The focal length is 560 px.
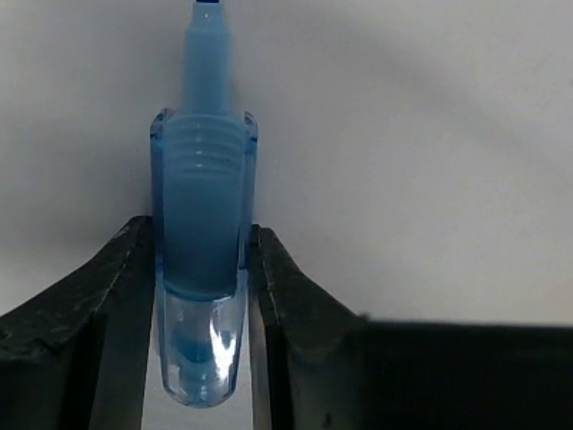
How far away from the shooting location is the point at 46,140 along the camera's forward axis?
13.3cm

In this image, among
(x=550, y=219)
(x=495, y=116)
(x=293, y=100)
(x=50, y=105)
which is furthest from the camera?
(x=550, y=219)

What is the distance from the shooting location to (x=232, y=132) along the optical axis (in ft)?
0.436

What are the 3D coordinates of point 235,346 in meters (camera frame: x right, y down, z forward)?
(-0.014, 0.036, 0.155)

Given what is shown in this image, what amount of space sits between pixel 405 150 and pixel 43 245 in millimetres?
106

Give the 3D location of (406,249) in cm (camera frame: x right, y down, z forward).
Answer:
(3.7, 1.0, 18.2)

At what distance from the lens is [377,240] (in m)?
0.177

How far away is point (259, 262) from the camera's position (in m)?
0.114

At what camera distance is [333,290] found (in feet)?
0.585

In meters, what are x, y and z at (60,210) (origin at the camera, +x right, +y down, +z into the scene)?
(-0.059, -0.001, 0.141)

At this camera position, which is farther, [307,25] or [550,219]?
[550,219]

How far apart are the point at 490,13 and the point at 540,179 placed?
0.191 feet

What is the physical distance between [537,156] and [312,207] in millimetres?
77

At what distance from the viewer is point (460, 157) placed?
0.177 metres

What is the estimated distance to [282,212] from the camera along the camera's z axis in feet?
0.534

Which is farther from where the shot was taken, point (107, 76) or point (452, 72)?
point (452, 72)

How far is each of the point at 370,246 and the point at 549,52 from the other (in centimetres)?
7.9

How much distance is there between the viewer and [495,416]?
0.110ft

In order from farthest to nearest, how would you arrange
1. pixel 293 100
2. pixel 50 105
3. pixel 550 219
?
pixel 550 219 > pixel 293 100 > pixel 50 105

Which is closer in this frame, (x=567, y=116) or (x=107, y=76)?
(x=107, y=76)

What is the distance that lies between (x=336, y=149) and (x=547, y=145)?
7.3 cm

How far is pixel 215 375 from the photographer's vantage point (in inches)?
6.11

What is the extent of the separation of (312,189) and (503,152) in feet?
0.209
